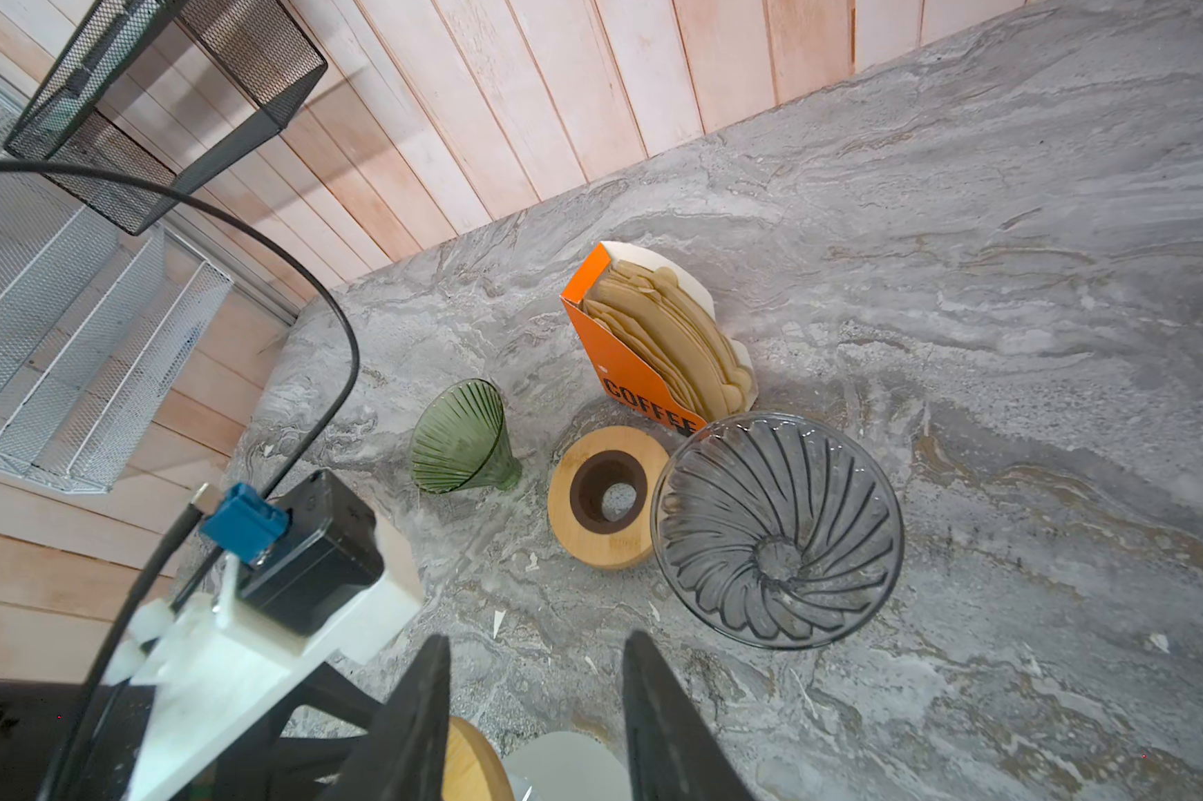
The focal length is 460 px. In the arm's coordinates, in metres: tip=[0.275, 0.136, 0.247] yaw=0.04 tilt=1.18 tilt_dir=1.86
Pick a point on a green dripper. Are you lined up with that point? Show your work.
Green dripper: at (458, 443)
Where the gripper would land if it went straight down: (748, 722)
Gap right in the picture ≈ -0.185 m
Gap up in the picture ≈ 0.201 m
Picture right, in the arm's axes = (cos(yaw), sin(yaw)) = (cos(0.04), sin(0.04)) = (0.999, 0.040)
Picture up, in the arm's axes = (-sin(yaw), cos(yaw)) = (-0.040, 0.999)
Move = gap right × picture right + gap up × picture up = -0.185 × (0.999, 0.040) + 0.201 × (-0.040, 0.999) = (-0.193, 0.193) m
Goal = tip + move = (0.275, 0.136) + (-0.193, 0.193) = (0.082, 0.329) m
Distance to move = √((-0.193)² + 0.193²) = 0.273 m
Lined up (within 0.02 m)? 0.273 ≥ 0.02, so no
